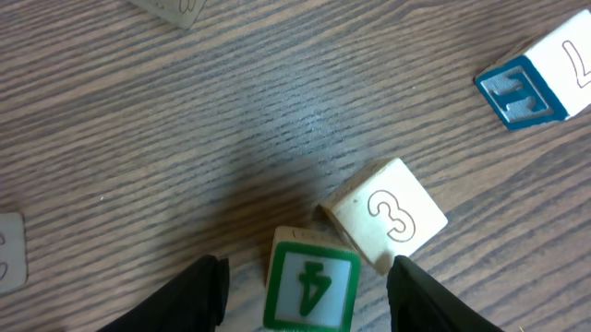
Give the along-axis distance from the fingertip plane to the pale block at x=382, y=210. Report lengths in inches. about 0.6 in
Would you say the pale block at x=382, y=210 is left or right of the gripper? right
